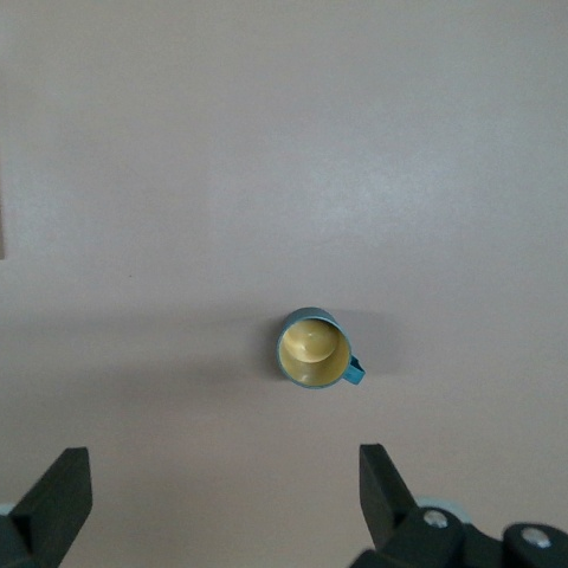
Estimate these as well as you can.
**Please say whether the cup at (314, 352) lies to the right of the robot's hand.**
yes

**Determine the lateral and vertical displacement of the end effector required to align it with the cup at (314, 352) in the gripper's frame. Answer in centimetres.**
right by 9.0 centimeters, down by 7.8 centimeters

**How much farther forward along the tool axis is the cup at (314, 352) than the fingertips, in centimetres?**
43.2 centimeters

